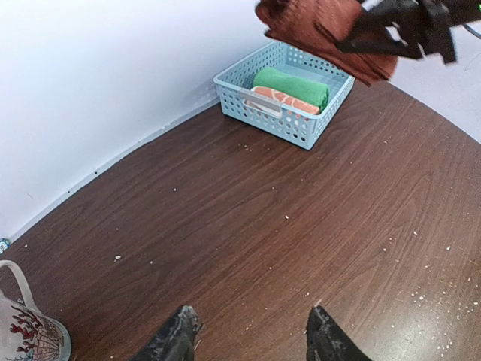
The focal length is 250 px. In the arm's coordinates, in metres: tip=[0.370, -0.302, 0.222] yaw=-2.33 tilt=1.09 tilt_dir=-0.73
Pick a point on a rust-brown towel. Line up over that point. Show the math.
Rust-brown towel: pixel (310, 25)
Going straight down, the gripper lands at: (257, 344)
Gap right in the image ≈ 0.046 m
Gap up in the image ≈ 0.176 m
Image right, in the arm's axes = (cos(yaw), sin(yaw)) = (cos(-2.33), sin(-2.33)) = (-0.688, -0.725)
Image up, in the arm's axes = (-sin(yaw), cos(yaw)) = (0.725, -0.688)
Move = gap right × image right + gap up × image up = 0.046 × (-0.688, -0.725) + 0.176 × (0.725, -0.688) = (0.096, -0.154) m
Target = tip + move = (0.370, -0.302) + (0.096, -0.154) = (0.466, -0.456) m
Length of the move = √(0.096² + (-0.154)²) = 0.181 m
Lined up before moving (within 0.02 m)? 0.181 ≥ 0.02, so no
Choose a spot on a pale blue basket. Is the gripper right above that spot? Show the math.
Pale blue basket: pixel (301, 128)
Going straight down, the gripper lands at: (257, 344)
Gap right in the image ≈ 0.075 m
Gap up in the image ≈ 0.304 m
Image right, in the arm's axes = (cos(yaw), sin(yaw)) = (cos(-2.33), sin(-2.33)) = (-0.688, -0.725)
Image up, in the arm's axes = (-sin(yaw), cos(yaw)) = (0.725, -0.688)
Move = gap right × image right + gap up × image up = 0.075 × (-0.688, -0.725) + 0.304 × (0.725, -0.688) = (0.169, -0.264) m
Target = tip + move = (0.370, -0.302) + (0.169, -0.264) = (0.539, -0.566) m
Length of the move = √(0.169² + (-0.264)²) = 0.313 m
Lined up (within 0.02 m)? 0.313 ≥ 0.02, so no
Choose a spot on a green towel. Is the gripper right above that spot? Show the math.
Green towel: pixel (311, 92)
Going straight down, the gripper lands at: (257, 344)
Gap right in the image ≈ 0.102 m
Gap up in the image ≈ 0.376 m
Image right, in the arm's axes = (cos(yaw), sin(yaw)) = (cos(-2.33), sin(-2.33)) = (-0.688, -0.725)
Image up, in the arm's axes = (-sin(yaw), cos(yaw)) = (0.725, -0.688)
Move = gap right × image right + gap up × image up = 0.102 × (-0.688, -0.725) + 0.376 × (0.725, -0.688) = (0.202, -0.333) m
Target = tip + move = (0.370, -0.302) + (0.202, -0.333) = (0.572, -0.635) m
Length of the move = √(0.202² + (-0.333)²) = 0.389 m
Lined up (within 0.02 m)? 0.389 ≥ 0.02, so no
